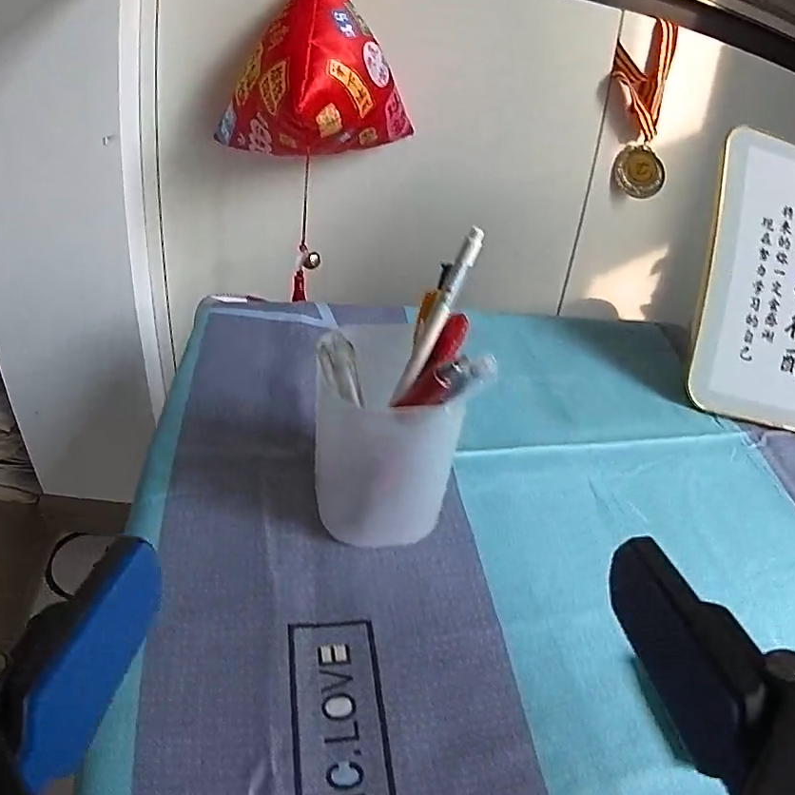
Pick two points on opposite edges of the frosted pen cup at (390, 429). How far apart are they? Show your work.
Actual size ~ 11.2 cm
Edges: (389, 545), (392, 325)
Apparent size = sqrt((392 - 389)**2 + (545 - 325)**2) = 220 px
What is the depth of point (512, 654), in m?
0.25
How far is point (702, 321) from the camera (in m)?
0.41
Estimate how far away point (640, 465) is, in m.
0.37
